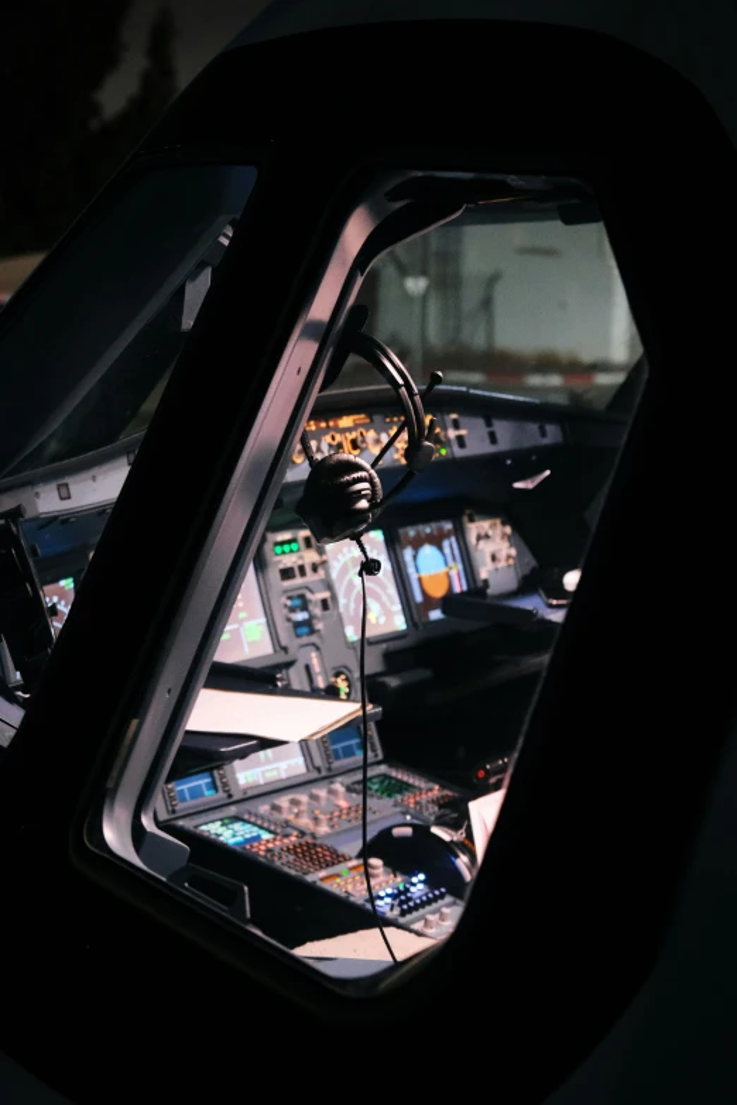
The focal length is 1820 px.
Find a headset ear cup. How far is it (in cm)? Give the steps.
Position in the image: (339, 497)
Edges: (316, 541), (360, 459)
Apparent size = sqrt((360 - 316)^2 + (541 - 459)^2) = 93 px
Real size: about 8.7 cm
Distance from the camera = focal length * real size / apparent size = 1820 * 8.7 / 93 = 170.3 cm
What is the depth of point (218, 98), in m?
1.459
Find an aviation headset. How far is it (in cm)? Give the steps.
Position in the image: (350, 476)
Edges: (333, 541), (390, 352)
Apparent size = sqrt((390 - 333)^2 + (541 - 352)^2) = 197 px
Real size: about 18.5 cm
Distance from the camera = focal length * real size / apparent size = 1820 * 18.5 / 197 = 170.9 cm
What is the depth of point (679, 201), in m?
1.240
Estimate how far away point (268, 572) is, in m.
2.840
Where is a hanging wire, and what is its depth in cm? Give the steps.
Position in the image: (367, 572)
Edges: (359, 538), (393, 961)
Apparent size = sqrt((393 - 359)^2 + (961 - 538)^2) = 424 px
Real size: about 43.8 cm
Distance from the camera = focal length * real size / apparent size = 1820 * 43.8 / 424 = 188.0 cm
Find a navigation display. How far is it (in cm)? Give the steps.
Position in the image: (374, 589)
Edges: (350, 541), (380, 635)
Apparent size = sqrt((380 - 350)^2 + (635 - 541)^2) = 99 px
Real size: about 16.2 cm
Distance from the camera = focal length * real size / apparent size = 1820 * 16.2 / 99 = 297.8 cm
